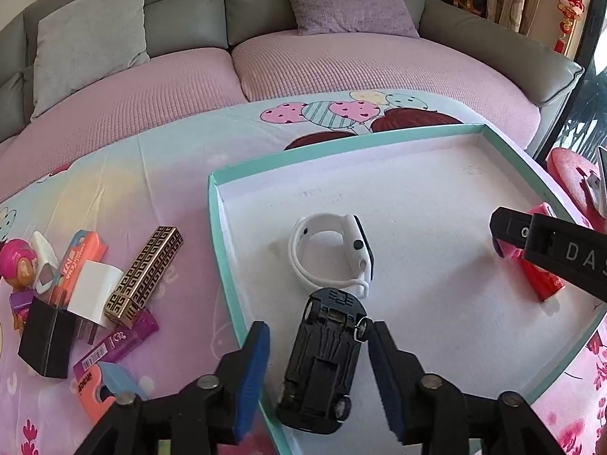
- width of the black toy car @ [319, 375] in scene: 3.1 cm
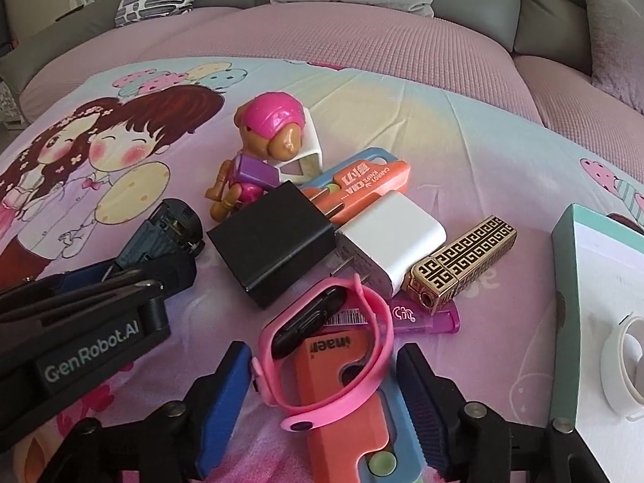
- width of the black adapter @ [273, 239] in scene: 4.9 cm
